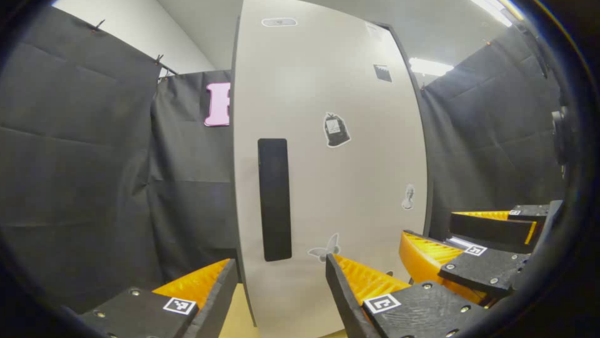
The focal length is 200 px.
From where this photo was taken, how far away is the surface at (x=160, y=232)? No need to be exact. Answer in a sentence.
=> It's roughly 789 mm from the lens.
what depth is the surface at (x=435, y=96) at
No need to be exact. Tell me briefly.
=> Maybe 1150 mm.
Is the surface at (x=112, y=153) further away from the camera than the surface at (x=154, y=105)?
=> No
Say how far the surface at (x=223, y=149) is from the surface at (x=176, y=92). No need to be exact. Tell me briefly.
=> approx 539 mm
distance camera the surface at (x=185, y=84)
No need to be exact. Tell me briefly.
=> 970 mm, roughly.
